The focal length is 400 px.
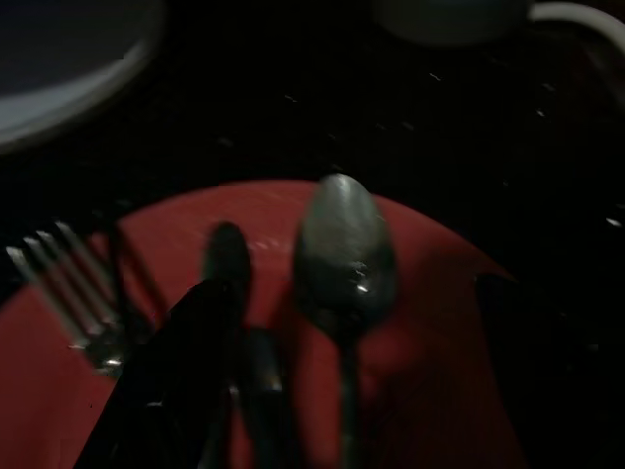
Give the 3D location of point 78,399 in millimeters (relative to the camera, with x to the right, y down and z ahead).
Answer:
(-77, 54, 133)

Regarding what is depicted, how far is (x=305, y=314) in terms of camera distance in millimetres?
147

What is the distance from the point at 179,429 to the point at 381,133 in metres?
0.182

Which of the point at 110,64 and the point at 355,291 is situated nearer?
the point at 355,291

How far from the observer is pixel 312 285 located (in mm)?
149

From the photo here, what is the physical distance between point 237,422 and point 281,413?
14mm

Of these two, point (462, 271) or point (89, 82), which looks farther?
point (89, 82)

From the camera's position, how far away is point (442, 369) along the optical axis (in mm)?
131

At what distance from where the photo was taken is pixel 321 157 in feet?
0.677

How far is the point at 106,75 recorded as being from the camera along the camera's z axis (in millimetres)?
233

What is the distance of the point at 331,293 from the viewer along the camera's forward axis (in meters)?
0.146

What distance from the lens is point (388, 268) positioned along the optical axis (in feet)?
0.489

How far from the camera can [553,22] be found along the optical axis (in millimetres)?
281

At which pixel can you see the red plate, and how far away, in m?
(422, 391), 0.128 m

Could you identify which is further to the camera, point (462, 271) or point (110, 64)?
point (110, 64)

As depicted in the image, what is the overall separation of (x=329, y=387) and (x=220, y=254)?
0.214 feet

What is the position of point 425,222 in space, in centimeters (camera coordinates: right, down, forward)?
(4.4, -0.5, 15.7)

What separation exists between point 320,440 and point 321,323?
38 millimetres
